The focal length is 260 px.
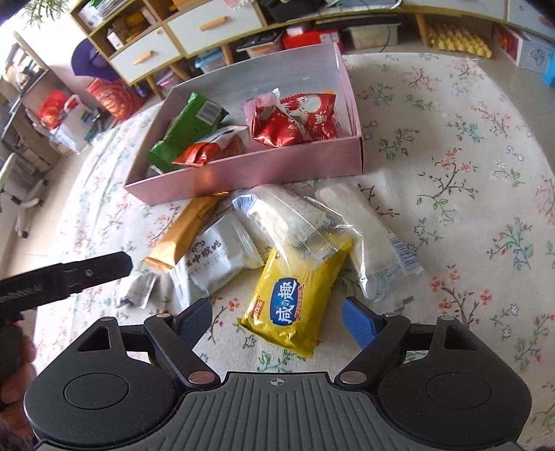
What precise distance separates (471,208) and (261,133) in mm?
188

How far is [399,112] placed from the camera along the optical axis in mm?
229

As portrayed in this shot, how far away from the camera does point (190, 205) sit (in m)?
0.246

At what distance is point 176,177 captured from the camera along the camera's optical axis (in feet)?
0.757

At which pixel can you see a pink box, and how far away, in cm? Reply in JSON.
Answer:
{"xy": [242, 175], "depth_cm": 22.7}

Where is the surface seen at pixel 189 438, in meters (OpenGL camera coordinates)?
(-0.017, -0.038, -0.036)

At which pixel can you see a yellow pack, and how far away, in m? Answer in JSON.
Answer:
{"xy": [295, 295], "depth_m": 0.167}

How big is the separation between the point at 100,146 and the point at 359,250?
21.95 inches

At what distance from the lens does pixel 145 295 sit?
0.725 feet

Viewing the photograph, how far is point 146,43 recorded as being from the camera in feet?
2.563

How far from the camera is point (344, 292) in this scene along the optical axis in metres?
0.180

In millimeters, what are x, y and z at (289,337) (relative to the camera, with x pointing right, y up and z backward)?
(7, -62, -156)

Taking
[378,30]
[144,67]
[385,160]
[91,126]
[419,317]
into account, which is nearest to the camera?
[419,317]

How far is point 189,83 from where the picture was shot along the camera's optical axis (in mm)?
317

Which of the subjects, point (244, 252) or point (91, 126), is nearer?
point (244, 252)

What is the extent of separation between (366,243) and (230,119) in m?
0.241

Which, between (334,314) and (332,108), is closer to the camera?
(334,314)

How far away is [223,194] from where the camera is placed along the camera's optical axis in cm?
25.0

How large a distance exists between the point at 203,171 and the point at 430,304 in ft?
0.703
